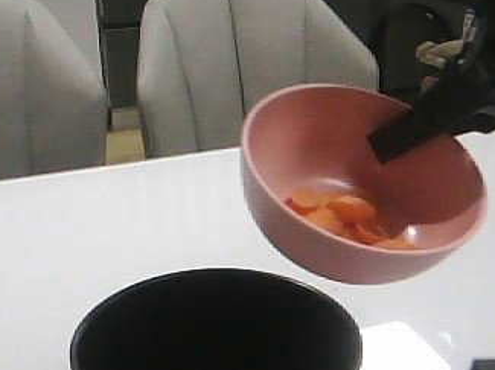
Distance of the bowl at column 305, row 136 from the lens?
Close to 44.3 centimetres.

For a 30 centimetres opening, is the bowl at column 305, row 136 narrow enough?
yep

